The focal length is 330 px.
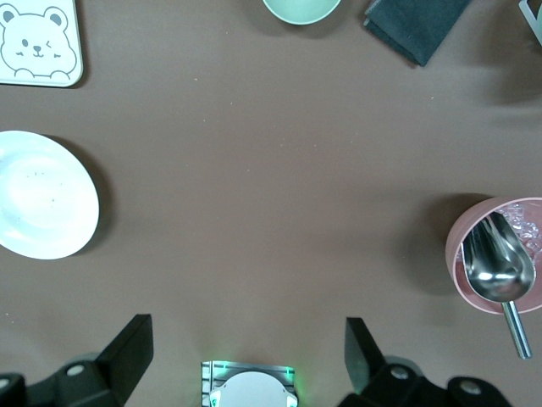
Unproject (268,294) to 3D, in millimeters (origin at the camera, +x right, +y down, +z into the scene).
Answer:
(-10, 173, 632)

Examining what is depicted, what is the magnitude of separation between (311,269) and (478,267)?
0.898 ft

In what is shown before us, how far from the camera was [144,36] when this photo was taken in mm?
495

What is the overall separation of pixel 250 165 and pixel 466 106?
35.8cm

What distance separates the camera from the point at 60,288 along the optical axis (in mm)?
641

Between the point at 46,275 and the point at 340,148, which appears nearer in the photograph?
the point at 340,148

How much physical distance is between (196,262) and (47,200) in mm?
282

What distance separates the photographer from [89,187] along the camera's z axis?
0.544 meters

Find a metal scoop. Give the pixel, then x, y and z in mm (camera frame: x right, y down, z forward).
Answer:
(500, 270), at (358, 103, 512)

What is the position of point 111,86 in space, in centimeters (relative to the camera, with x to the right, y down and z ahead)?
(-25.8, -18.9, 51.8)

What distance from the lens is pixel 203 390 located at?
2.338 feet

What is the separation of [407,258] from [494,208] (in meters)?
0.173

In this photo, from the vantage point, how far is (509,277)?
508mm

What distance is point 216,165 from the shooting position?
0.555 m

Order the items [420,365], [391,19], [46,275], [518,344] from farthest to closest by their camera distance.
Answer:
[420,365], [46,275], [518,344], [391,19]

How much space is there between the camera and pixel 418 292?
622 millimetres

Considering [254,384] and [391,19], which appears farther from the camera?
[254,384]

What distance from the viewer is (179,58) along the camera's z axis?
0.504 meters
